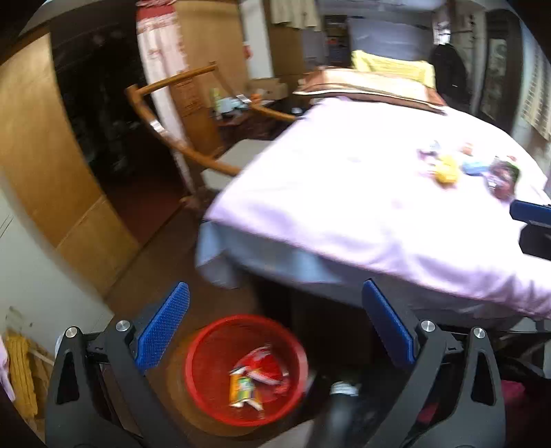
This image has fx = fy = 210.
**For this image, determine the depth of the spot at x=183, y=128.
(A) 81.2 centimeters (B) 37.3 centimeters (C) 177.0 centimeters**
A

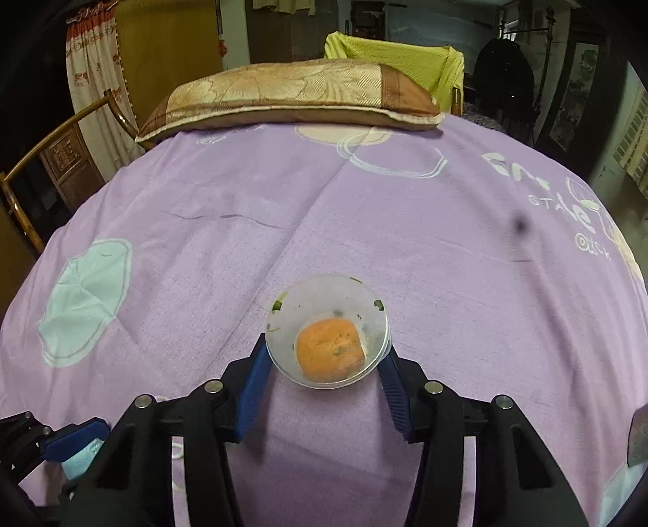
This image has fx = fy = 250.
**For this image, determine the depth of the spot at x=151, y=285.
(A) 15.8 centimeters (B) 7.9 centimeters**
A

